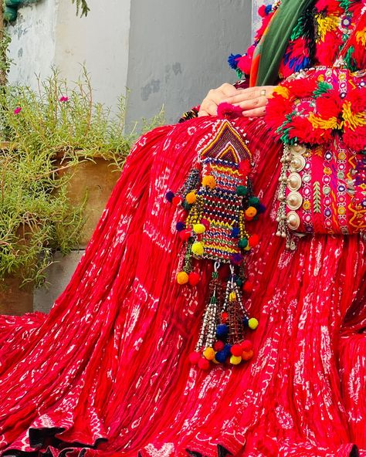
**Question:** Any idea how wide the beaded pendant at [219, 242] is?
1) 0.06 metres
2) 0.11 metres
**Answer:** 2

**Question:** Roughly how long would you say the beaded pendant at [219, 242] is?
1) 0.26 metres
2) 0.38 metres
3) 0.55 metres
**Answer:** 2

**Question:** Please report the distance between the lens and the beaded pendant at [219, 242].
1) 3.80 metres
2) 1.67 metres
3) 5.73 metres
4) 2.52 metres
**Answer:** 2

